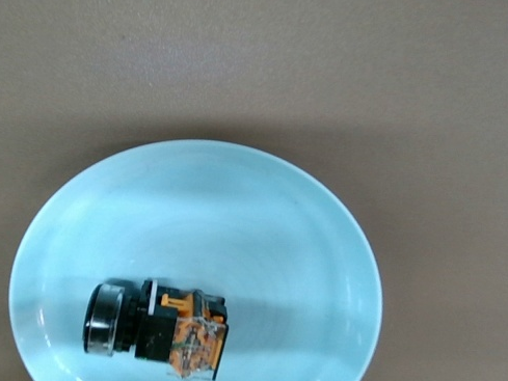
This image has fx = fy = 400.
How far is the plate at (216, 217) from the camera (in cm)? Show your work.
Actual size ≈ 18.0 cm
Edges: (9, 301), (380, 301)
Size in the image = 380 − 9 = 371 px
Distance = focal length × actual size ÷ size in the image = 400 × 18.0 ÷ 371 = 19.4 cm
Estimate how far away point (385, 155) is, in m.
0.19
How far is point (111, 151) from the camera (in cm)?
18.8
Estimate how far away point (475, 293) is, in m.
0.21
